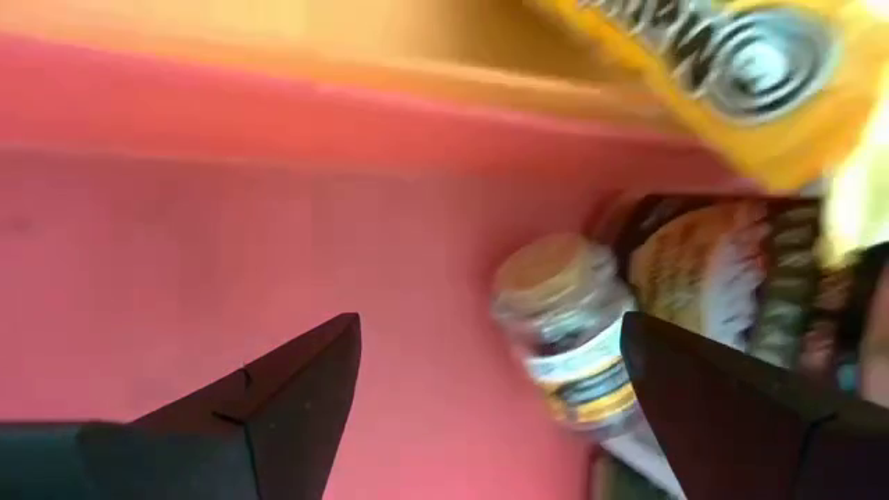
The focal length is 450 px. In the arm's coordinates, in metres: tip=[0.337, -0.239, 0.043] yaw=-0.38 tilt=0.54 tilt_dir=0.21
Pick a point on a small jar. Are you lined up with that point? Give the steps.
Small jar: pixel (570, 340)
Going straight down, the gripper lands at: (423, 301)
Gap right in the image ≈ 0.028 m
Gap up in the image ≈ -0.007 m
Image right, in the arm's axes = (cos(yaw), sin(yaw)) = (cos(-0.38), sin(-0.38)) = (0.929, -0.371)
Image up, in the arm's axes = (-sin(yaw), cos(yaw)) = (0.371, 0.929)
Move = gap right * image right + gap up * image up = 0.028 * (0.929, -0.371) + (-0.007) * (0.371, 0.929) = (0.023, -0.017) m
Target = tip + move = (0.337, -0.239) + (0.023, -0.017) = (0.360, -0.256) m
Distance to move = sqrt(0.023^2 + (-0.017)^2) = 0.029 m
Lined up (within 0.02 m)? 0.029 >= 0.02, so no
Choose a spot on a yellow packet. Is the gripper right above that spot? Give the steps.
Yellow packet: pixel (695, 56)
Going straight down, the gripper lands at: (423, 301)
Gap right in the image ≈ 0.007 m
Gap up in the image ≈ 0.051 m
Image right, in the arm's axes = (cos(yaw), sin(yaw)) = (cos(-0.38), sin(-0.38)) = (0.929, -0.371)
Image up, in the arm's axes = (-sin(yaw), cos(yaw)) = (0.371, 0.929)
Move = gap right * image right + gap up * image up = 0.007 * (0.929, -0.371) + 0.051 * (0.371, 0.929) = (0.025, 0.045) m
Target = tip + move = (0.337, -0.239) + (0.025, 0.045) = (0.362, -0.194) m
Distance to move = sqrt(0.025^2 + 0.045^2) = 0.051 m
Lined up (within 0.02 m)? 0.051 >= 0.02, so no
